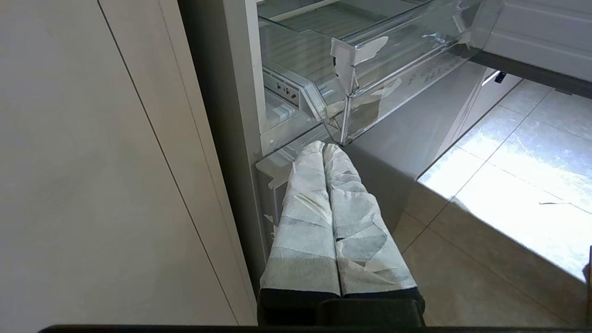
the camera and point <218, 105> more than 0.8 m apart? True or false? false
For this image, determine the depth of point <42, 313>. In m, please. Leave out the unit. 0.412
If I'm looking through this camera, how far away is point <449, 216> in m? Leave out the unit. 1.318
From the camera, how far is point <362, 44> in m? Leave out the unit. 0.370
please estimate depth for point <440, 258>
In m, please. Leave out the unit. 1.181
From the viewpoint of this shot, is point <36, 106> under 0.6 m away? True or false? true
